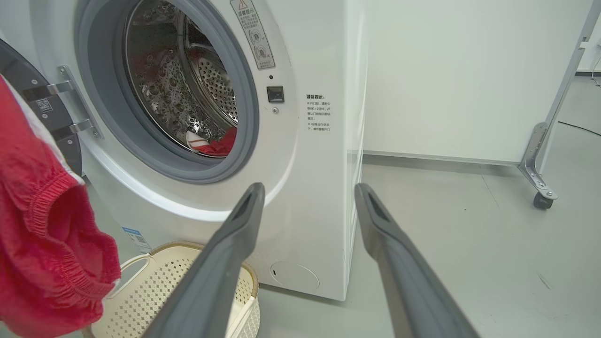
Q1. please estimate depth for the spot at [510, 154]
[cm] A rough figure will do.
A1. Looks like 75 cm.

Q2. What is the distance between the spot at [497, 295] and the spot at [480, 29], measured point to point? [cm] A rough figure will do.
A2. 66 cm or so.

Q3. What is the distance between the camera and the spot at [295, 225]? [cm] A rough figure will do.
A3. I'd say 38 cm.

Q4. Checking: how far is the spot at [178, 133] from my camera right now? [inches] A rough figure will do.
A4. Around 20 in.

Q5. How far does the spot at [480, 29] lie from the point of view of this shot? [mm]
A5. 598 mm.

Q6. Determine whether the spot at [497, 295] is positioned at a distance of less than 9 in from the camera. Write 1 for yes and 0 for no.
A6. 0

